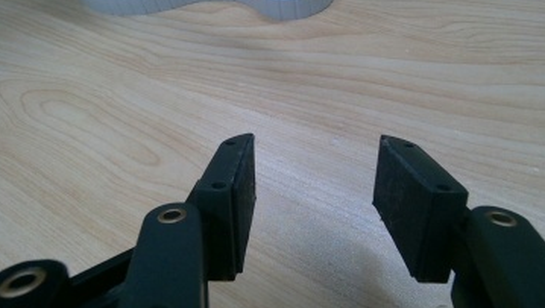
the spot at (295, 5) depth estimate = 21 cm.
the spot at (313, 204) depth estimate = 14 cm.
the spot at (286, 144) depth estimate = 16 cm.
the spot at (100, 147) depth estimate = 18 cm.
the spot at (295, 149) depth estimate = 15 cm.
the spot at (503, 219) depth estimate = 7 cm.
d(the spot at (313, 204), the spot at (503, 219)) = 8 cm.
range to the spot at (272, 126) = 17 cm.
